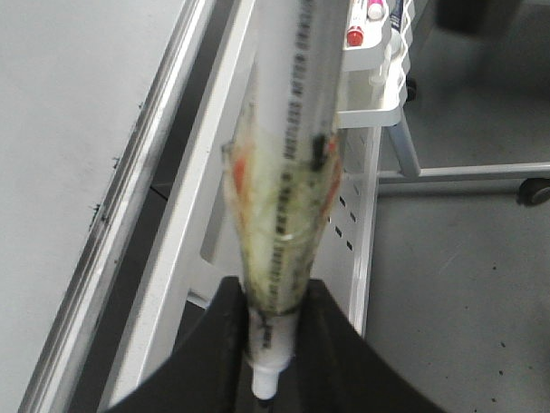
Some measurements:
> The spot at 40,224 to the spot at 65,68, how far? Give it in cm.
6.5 centimetres
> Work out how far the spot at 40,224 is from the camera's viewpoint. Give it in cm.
17.5 centimetres
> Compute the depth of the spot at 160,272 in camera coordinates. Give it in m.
0.238 metres
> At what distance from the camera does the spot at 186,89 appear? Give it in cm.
25.8 centimetres
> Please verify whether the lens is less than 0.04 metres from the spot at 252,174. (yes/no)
no
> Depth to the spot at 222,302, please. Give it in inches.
3.9 inches
